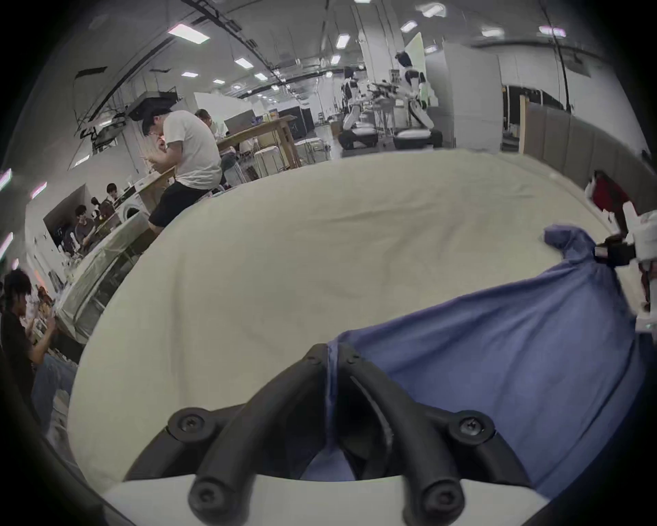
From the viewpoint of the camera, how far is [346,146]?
3.009 m

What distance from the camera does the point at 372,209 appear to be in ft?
1.237

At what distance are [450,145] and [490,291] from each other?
3.327 meters

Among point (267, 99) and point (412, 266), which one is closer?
point (412, 266)

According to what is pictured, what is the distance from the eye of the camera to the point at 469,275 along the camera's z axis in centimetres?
21.4

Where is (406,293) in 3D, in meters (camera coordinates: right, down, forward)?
(0.092, 0.035, 0.220)

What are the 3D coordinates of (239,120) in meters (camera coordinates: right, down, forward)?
(-0.836, -1.344, 1.375)

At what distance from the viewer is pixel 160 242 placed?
1.879 feet

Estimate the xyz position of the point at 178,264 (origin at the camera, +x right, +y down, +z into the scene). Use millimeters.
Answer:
(-377, 2, 393)

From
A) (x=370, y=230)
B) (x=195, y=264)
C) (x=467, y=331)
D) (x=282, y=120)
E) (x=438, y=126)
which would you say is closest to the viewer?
(x=467, y=331)

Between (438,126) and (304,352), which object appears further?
(438,126)

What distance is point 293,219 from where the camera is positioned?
0.412 meters

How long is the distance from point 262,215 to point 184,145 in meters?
1.030

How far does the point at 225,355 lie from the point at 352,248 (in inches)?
9.22

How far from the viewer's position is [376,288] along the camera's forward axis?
234 millimetres

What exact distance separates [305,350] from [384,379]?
0.132m

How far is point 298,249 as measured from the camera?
1.070ft

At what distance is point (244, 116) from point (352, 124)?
2278 mm

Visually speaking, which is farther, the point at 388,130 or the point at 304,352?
the point at 388,130

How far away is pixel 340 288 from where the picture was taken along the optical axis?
0.805 ft

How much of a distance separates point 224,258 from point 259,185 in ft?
1.537

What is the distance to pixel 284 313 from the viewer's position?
0.233 metres

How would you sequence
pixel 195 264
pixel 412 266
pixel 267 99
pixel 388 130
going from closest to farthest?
pixel 412 266 < pixel 195 264 < pixel 388 130 < pixel 267 99
